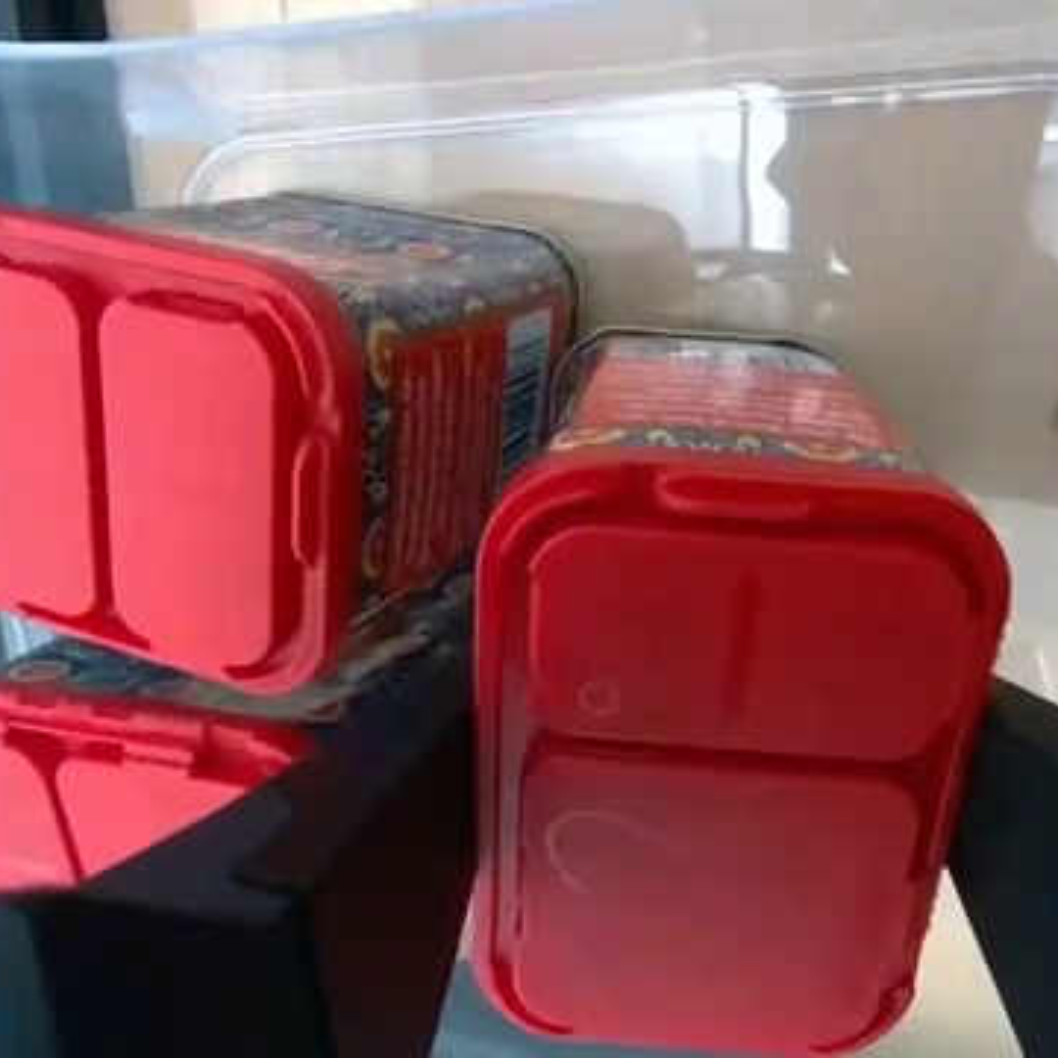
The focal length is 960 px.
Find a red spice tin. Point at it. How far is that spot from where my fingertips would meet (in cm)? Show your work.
Where the fingertips would meet: pixel (716, 704), depth: about 11.0 cm
Red spice tin: pixel (742, 733), depth: about 8.4 cm
Ahead = object depth - fingertip depth = 8.4 - 11.0 = -2.6 cm
Right of the fingertips: about 0.0 cm
Down from the fingertips: about -0.2 cm
Total distance = sqrt(ahead^2 + right^2 + down^2) = sqrt((-2.6)^2 + 0.0^2 + (-0.2)^2) = 2.6 cm
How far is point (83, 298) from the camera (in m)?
0.094
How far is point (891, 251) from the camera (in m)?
0.147
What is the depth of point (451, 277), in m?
0.119
